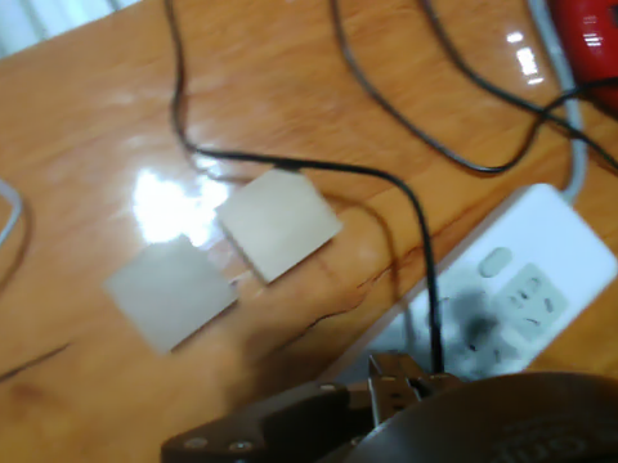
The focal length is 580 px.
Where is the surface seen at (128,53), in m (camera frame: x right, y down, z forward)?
(-0.107, -0.106, 0.343)

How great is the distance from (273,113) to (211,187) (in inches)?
2.31

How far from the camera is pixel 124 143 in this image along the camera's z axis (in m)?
0.339

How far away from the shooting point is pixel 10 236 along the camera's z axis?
326 mm

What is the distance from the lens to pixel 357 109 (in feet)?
1.185

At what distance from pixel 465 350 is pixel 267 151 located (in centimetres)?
16.3

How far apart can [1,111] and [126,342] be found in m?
0.151

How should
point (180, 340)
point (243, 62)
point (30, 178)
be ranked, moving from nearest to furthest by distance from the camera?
1. point (180, 340)
2. point (30, 178)
3. point (243, 62)

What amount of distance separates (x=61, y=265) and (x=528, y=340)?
26.9 cm

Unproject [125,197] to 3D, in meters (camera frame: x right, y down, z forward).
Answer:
(-0.107, -0.020, 0.337)

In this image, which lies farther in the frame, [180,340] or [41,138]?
[41,138]

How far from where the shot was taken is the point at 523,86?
37.9 cm

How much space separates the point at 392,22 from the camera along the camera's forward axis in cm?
36.9

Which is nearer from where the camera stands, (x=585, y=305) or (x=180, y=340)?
(x=180, y=340)

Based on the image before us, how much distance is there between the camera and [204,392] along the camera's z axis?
0.336m

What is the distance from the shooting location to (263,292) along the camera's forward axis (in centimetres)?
34.4

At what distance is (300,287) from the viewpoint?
348 mm

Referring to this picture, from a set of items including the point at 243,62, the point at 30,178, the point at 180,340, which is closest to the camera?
the point at 180,340

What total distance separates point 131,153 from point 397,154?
6.30 inches

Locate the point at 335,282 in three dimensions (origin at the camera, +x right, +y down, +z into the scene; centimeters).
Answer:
(1.6, 3.1, 35.1)

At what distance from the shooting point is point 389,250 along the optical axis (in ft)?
1.172

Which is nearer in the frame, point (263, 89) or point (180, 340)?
point (180, 340)

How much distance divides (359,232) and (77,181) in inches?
6.63
